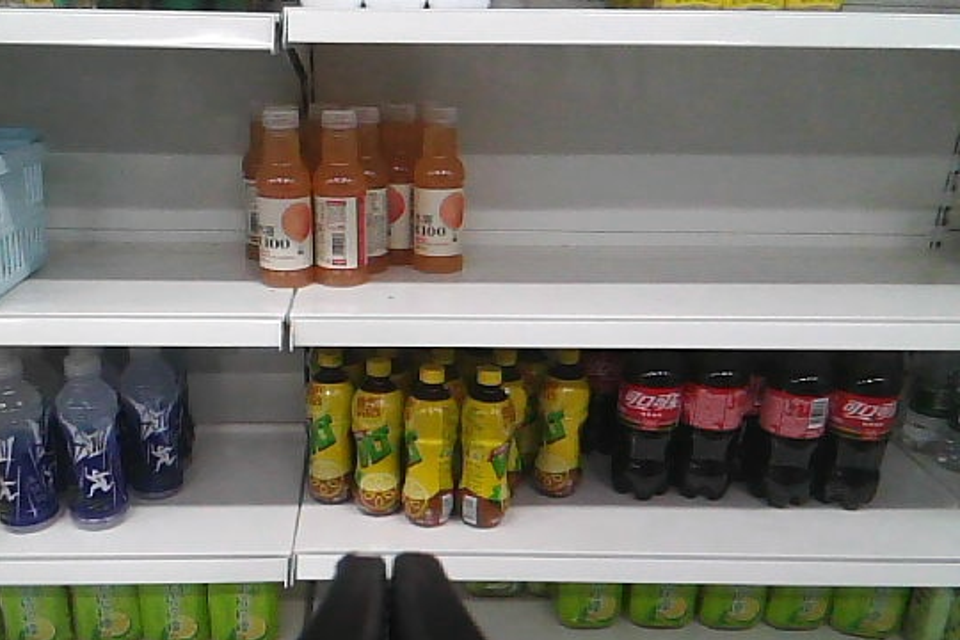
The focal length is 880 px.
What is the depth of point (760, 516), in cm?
113.6
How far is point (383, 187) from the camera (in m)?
1.064
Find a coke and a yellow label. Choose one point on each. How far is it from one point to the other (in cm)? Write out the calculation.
Coke: pixel (866, 377), depth ≈ 109.7 cm
Yellow label: pixel (488, 422), depth ≈ 104.8 cm
Gap across the image ≈ 47.6 cm
Depth gap = 109.7 − 104.8 = 4.9 cm
Straight-line distance = √(gap across the image² + depth gap²) = √(47.6² + 4.9²) = 47.9 cm
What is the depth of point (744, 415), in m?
1.162
